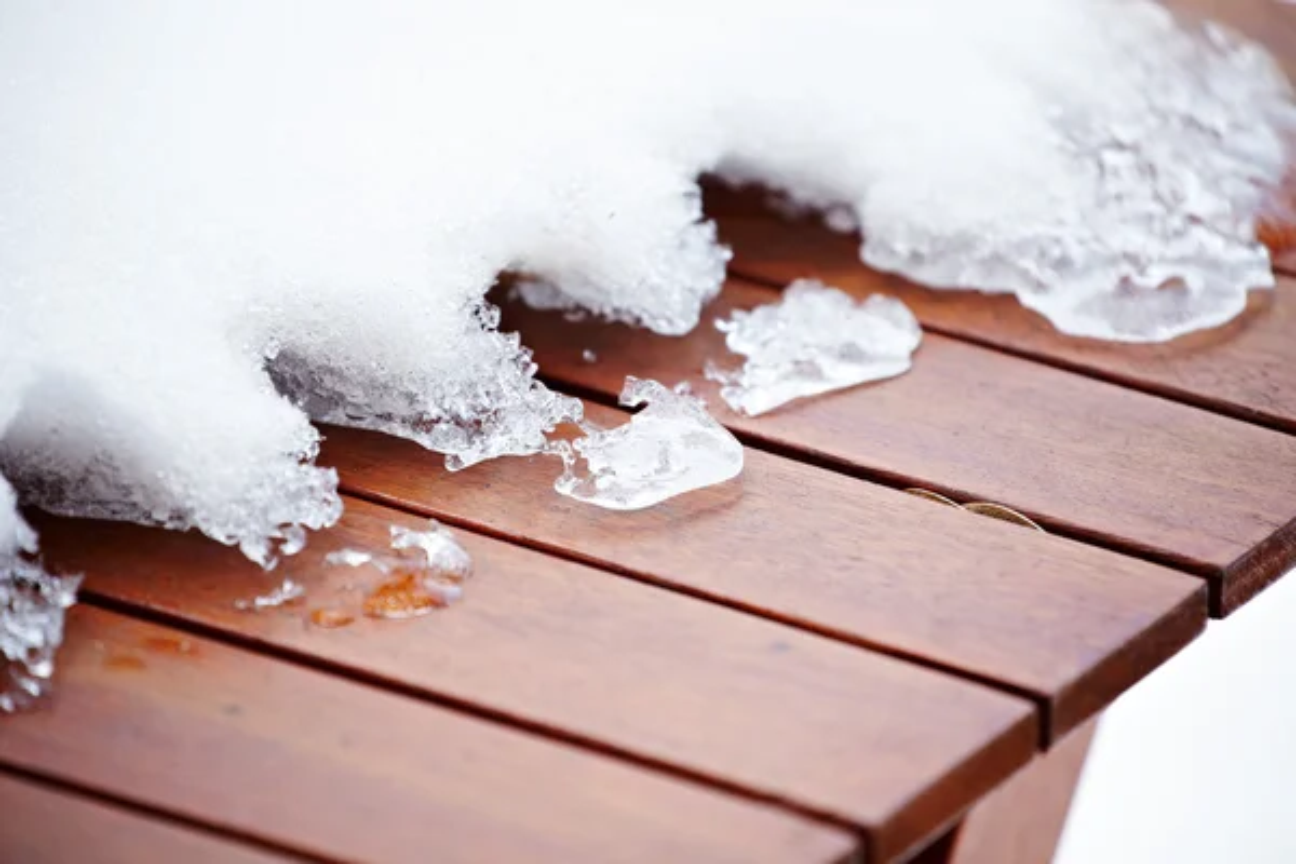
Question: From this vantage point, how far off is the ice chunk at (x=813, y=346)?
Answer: 84.2cm

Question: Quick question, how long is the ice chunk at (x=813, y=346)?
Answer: 7.0cm

